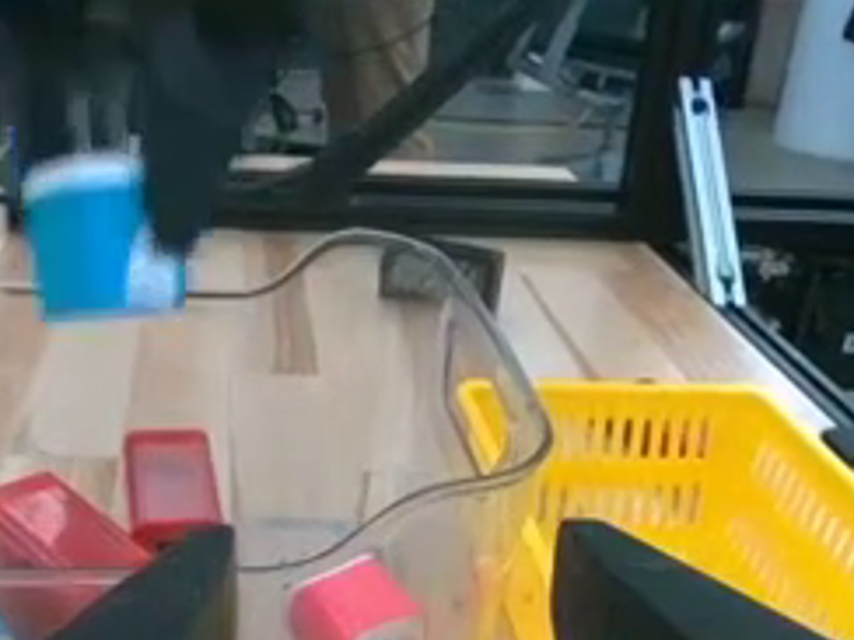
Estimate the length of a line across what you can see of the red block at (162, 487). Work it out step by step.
Physical size: about 2.7 cm
Edges: (129, 492), (216, 480)
Size in pixels = sqrt((216 - 129)^2 + (492 - 480)^2) = 88 px
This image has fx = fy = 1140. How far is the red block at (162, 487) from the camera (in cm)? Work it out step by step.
Depth = focal length * physical size / size in pixels = 1140 * 2.7 / 88 = 35.0 cm
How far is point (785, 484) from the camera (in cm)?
38.4
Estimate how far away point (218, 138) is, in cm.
30.2
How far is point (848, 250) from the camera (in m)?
0.785
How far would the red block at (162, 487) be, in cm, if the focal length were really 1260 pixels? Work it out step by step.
Depth = focal length * physical size / size in pixels = 1260 * 2.7 / 88 = 38.7 cm
